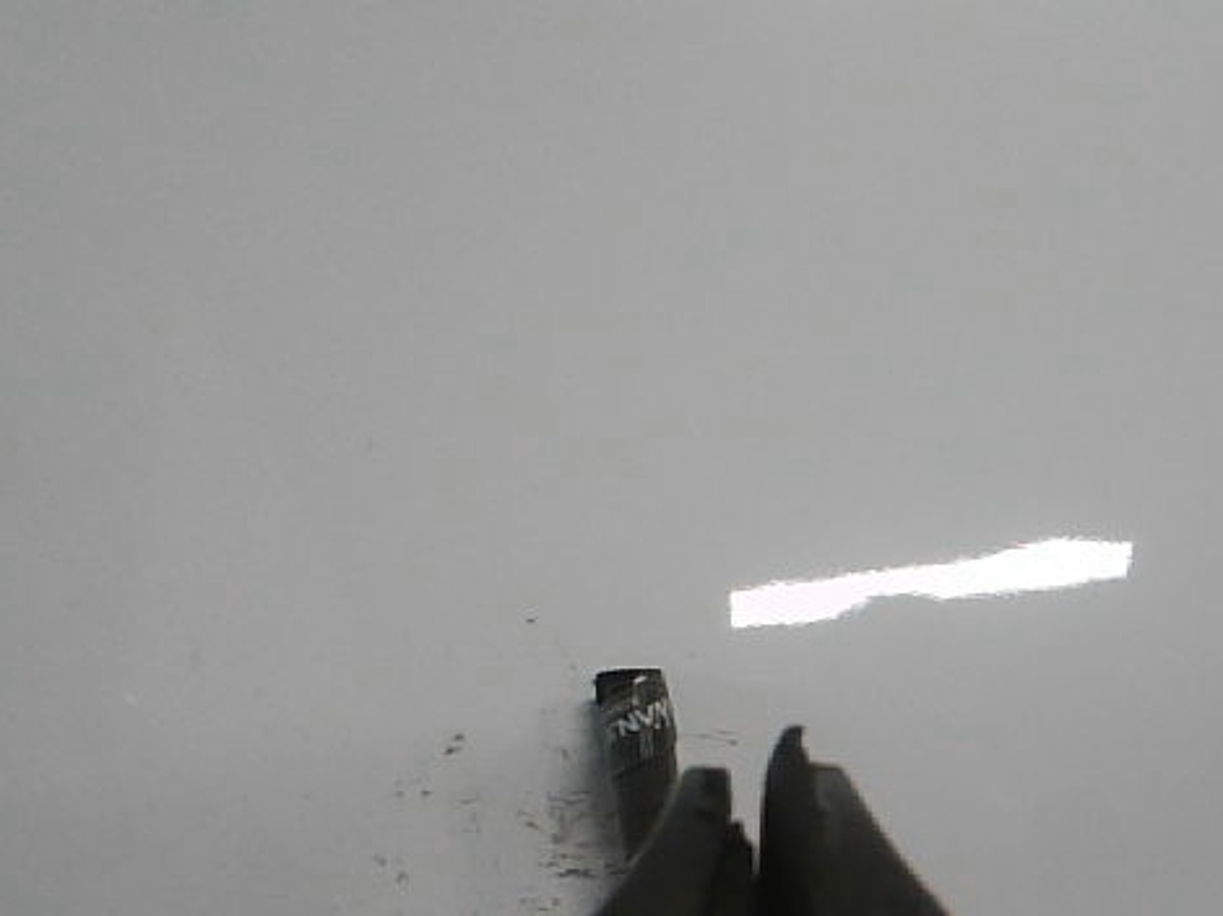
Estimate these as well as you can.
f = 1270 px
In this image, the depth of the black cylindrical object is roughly 14 inches.
